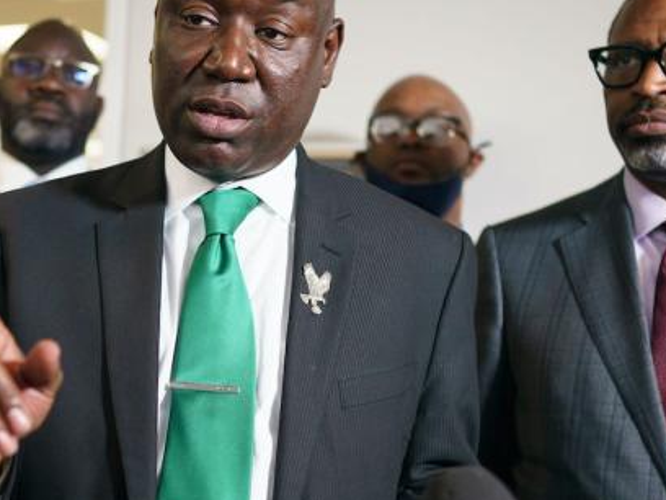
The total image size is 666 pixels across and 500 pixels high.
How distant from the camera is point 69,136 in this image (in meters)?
3.51

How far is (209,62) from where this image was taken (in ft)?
4.85

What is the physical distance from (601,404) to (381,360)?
559 millimetres

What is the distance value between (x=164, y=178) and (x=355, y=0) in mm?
2692

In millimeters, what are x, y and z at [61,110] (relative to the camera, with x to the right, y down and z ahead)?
(-763, -393, 3507)

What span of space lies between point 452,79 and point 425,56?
0.12 meters

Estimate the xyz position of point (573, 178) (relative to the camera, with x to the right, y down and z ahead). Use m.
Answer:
(0.73, -0.22, 3.98)

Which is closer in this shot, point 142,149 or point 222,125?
point 222,125

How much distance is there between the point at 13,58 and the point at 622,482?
228 cm

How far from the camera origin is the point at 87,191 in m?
1.60

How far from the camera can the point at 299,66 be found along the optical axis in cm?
152

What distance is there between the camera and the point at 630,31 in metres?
2.10

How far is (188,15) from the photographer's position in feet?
4.96

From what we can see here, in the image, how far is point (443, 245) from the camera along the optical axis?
1643 millimetres

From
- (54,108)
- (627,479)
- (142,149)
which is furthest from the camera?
(142,149)

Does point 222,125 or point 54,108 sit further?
point 54,108

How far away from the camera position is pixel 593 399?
1953mm

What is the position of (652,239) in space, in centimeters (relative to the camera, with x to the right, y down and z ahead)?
(51, -2, 210)

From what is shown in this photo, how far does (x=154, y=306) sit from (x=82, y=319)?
0.09 meters

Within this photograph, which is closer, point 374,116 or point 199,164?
point 199,164

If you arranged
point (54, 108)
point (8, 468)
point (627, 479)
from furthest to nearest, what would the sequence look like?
1. point (54, 108)
2. point (627, 479)
3. point (8, 468)

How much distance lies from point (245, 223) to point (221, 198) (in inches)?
2.4

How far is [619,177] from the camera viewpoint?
2162 mm
